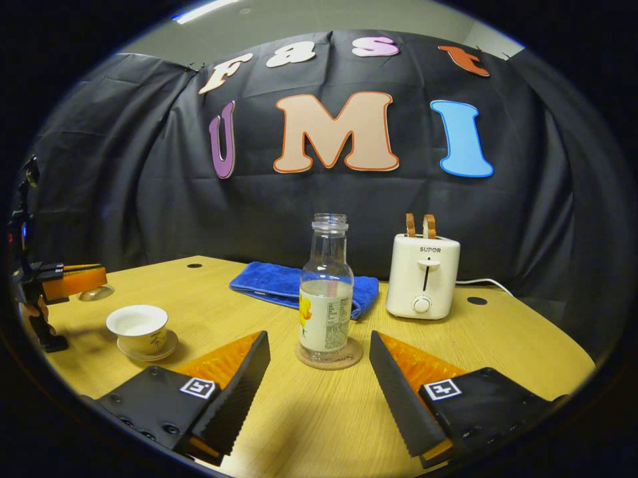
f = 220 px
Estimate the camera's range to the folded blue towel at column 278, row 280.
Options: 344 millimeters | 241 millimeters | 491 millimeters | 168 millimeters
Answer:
491 millimeters
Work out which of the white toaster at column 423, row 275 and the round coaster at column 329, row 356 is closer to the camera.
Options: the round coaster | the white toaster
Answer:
the round coaster
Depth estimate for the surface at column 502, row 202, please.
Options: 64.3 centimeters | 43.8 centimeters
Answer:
43.8 centimeters
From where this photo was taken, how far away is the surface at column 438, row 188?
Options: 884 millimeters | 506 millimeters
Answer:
506 millimeters
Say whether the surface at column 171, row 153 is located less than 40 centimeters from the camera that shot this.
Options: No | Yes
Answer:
No
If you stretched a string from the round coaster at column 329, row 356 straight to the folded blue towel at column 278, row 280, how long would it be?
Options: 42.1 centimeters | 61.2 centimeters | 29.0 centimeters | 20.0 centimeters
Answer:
29.0 centimeters
